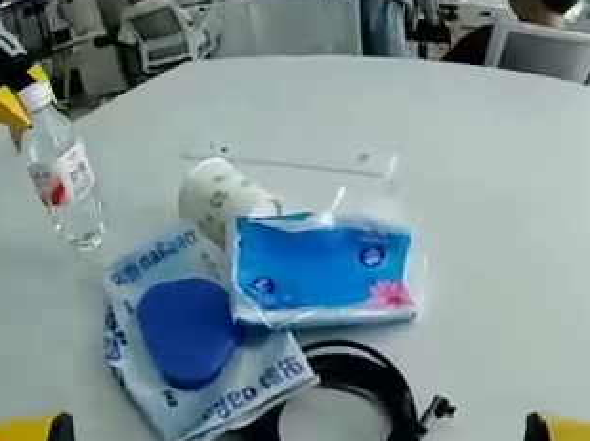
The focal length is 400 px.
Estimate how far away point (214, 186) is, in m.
0.386
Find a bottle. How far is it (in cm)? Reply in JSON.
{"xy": [58, 167], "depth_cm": 32.5}
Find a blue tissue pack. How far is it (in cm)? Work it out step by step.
Pixel: (304, 270)
Edges: (232, 273), (410, 265)
Span in the image = √((410 − 232)² + (273 − 265)²) = 178 px
True span ≈ 14.4 cm
Distance = focal length × true span / span in the image = 400 × 14.4 / 178 = 32.4 cm
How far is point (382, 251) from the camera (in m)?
0.316
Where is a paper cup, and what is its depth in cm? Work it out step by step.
Pixel: (214, 193)
Edges: (204, 233), (246, 178)
Span in the image = √((246 − 204)² + (233 − 178)²) = 69 px
True span ≈ 6.6 cm
Distance = focal length × true span / span in the image = 400 × 6.6 / 69 = 38.3 cm
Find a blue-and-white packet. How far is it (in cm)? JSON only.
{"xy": [266, 371], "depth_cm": 26.6}
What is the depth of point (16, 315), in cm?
36.6
